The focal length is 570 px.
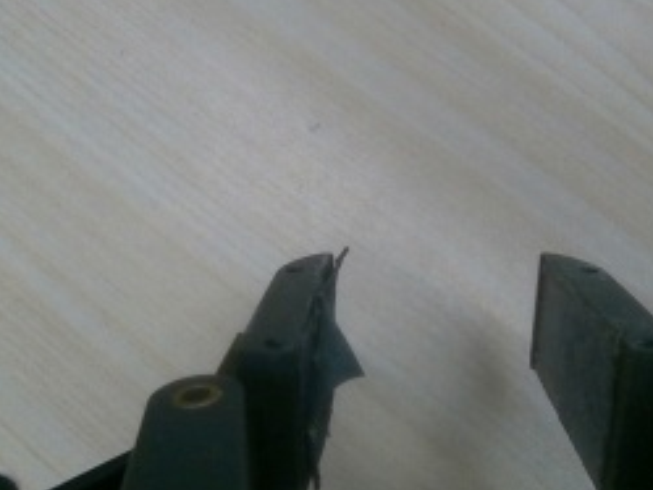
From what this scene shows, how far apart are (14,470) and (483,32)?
150mm

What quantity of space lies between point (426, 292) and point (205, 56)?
0.264 ft

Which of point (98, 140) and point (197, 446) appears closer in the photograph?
point (197, 446)

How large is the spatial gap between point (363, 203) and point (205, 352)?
0.163ft

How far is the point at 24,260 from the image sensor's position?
136mm

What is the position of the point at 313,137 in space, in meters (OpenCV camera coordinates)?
(-0.003, -0.026, 0.141)

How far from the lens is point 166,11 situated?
151 mm

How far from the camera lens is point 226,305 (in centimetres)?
13.2

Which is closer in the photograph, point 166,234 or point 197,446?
point 197,446

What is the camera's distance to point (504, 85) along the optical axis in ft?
0.471

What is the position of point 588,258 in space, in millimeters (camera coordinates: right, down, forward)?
(63, 3, 132)

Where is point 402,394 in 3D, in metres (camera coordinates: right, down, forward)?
(0.017, 0.033, 0.126)

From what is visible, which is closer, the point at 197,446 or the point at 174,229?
the point at 197,446

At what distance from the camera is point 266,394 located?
0.070 m

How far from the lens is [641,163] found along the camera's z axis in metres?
0.137

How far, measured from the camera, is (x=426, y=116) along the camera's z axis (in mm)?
142

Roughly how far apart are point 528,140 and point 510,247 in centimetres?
2.9

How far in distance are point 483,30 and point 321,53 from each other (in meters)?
0.043

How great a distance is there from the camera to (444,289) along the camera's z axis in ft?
0.431

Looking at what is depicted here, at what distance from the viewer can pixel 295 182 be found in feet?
0.455
